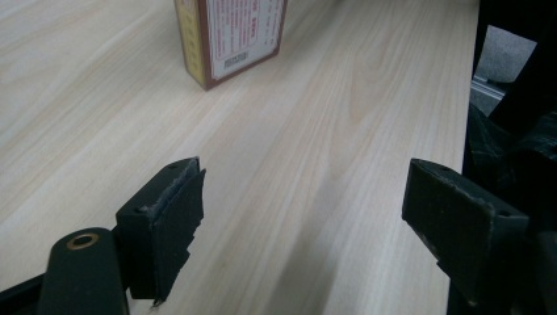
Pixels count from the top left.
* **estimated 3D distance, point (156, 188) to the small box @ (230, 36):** 11.1cm.
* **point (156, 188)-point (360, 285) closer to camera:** Point (156, 188).
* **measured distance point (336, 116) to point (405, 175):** 5.2cm.
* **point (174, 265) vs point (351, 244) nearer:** Point (174, 265).
